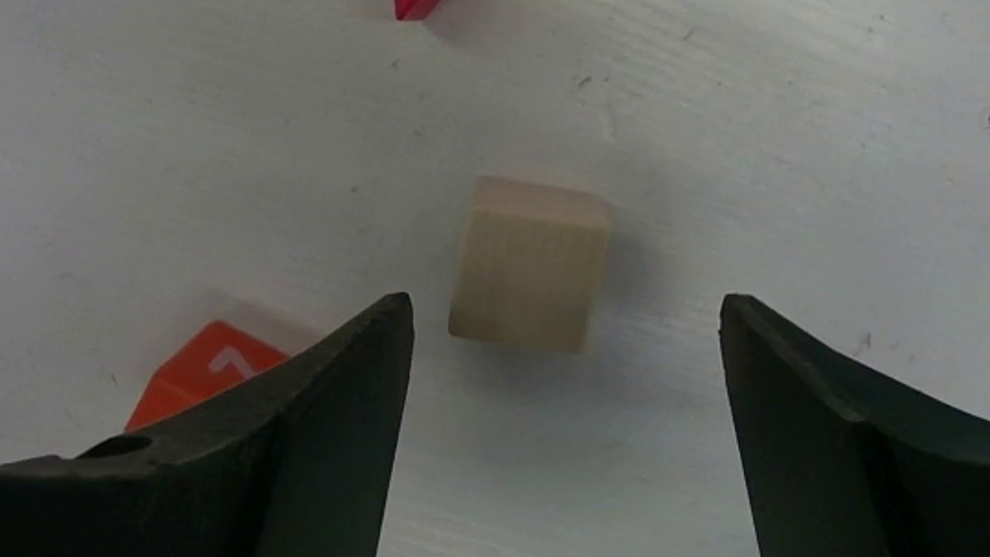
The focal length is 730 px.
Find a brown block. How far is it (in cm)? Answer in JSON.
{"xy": [537, 239], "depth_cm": 14.6}
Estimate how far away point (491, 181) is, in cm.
16.8
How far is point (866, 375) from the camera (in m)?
0.10
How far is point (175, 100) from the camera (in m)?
0.16
